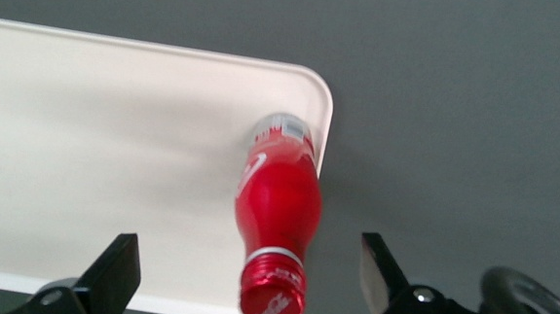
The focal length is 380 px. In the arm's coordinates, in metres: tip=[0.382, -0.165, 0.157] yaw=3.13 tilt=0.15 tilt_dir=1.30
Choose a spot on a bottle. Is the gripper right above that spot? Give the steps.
Bottle: pixel (277, 213)
Where the gripper would land: (257, 169)
Error right in the image ≈ 0.012 m
Error up in the image ≈ -0.009 m
Image right, in the arm's axes = (cos(yaw), sin(yaw)) = (cos(3.13), sin(3.13)) = (-1.000, 0.012)
Image up, in the arm's axes = (-sin(yaw), cos(yaw)) = (-0.012, -1.000)
Move = error right × image right + error up × image up = 0.012 × (-1.000, 0.012) + (-0.009) × (-0.012, -1.000) = (-0.012, 0.009) m
Goal = tip + move = (0.382, -0.165) + (-0.012, 0.009) = (0.370, -0.156) m
Distance to move = √((-0.012)² + 0.009²) = 0.015 m
Lined up (within 0.02 m)? 0.015 < 0.02, so yes
